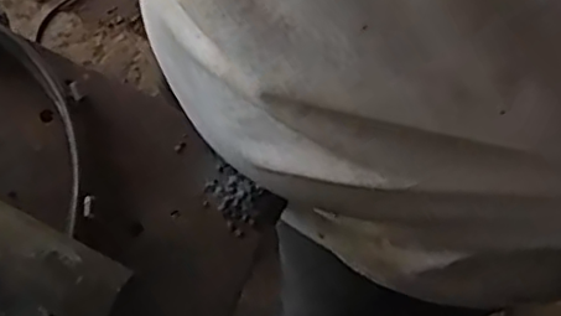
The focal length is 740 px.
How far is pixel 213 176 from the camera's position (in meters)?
0.38

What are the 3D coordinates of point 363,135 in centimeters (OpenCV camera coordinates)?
(2.8, -0.8, 25.8)

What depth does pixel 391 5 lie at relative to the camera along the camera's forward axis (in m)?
0.23

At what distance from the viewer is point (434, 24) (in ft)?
0.75

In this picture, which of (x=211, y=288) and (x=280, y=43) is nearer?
(x=280, y=43)

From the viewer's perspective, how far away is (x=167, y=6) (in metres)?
0.30

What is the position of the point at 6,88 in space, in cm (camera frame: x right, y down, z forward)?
(-14.6, -3.7, 38.0)

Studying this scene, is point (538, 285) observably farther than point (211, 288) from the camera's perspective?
Yes

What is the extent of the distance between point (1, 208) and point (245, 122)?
0.381ft

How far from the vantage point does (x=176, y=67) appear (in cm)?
31.9

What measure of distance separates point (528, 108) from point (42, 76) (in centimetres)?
24.7

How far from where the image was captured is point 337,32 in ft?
0.79

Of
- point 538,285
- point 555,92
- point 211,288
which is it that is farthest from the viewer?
point 538,285

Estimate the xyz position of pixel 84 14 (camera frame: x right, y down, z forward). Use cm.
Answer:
(-36.1, -26.5, 132.5)

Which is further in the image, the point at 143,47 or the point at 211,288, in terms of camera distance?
the point at 143,47

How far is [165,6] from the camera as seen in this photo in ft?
0.98

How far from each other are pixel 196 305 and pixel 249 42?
0.495 ft

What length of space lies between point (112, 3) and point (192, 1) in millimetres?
1145

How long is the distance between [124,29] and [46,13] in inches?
5.70

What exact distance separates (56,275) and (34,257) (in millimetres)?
13

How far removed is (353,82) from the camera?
0.24 meters

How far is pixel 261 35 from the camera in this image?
25.1cm

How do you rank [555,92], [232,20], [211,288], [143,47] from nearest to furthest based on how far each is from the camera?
[555,92] < [232,20] < [211,288] < [143,47]
